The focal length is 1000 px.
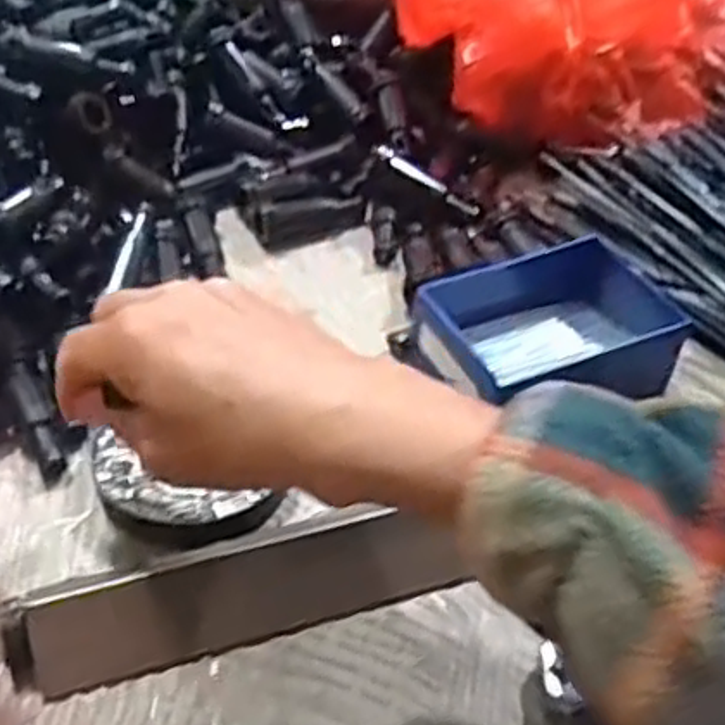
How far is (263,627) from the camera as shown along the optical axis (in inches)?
15.05

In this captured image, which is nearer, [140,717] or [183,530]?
[140,717]

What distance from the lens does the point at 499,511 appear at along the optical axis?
0.286 meters

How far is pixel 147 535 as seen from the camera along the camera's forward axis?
418 mm

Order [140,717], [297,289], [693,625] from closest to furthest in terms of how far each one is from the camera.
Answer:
[693,625] → [140,717] → [297,289]

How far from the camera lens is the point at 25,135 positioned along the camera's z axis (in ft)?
1.771

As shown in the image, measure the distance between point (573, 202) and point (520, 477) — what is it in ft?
1.178

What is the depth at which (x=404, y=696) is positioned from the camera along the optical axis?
368 millimetres

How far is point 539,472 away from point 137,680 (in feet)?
0.590

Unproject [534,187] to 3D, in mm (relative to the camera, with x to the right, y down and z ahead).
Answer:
(107, -109, 626)

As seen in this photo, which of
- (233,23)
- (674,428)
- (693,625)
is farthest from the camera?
(233,23)

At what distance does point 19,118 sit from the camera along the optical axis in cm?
53.9

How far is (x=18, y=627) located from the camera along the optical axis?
356 mm

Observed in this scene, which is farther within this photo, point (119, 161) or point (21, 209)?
point (119, 161)

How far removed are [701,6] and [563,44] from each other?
18.1 centimetres

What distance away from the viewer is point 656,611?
0.879ft

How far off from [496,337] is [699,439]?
0.220m

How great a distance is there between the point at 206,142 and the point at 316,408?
1.111 ft

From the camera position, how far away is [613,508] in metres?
0.277

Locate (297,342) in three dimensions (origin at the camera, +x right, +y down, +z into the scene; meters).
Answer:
(-0.021, -0.006, 0.324)

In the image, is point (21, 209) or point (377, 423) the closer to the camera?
point (377, 423)

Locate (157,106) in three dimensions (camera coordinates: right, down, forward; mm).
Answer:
(-119, -149, 590)

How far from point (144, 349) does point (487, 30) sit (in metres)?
0.366
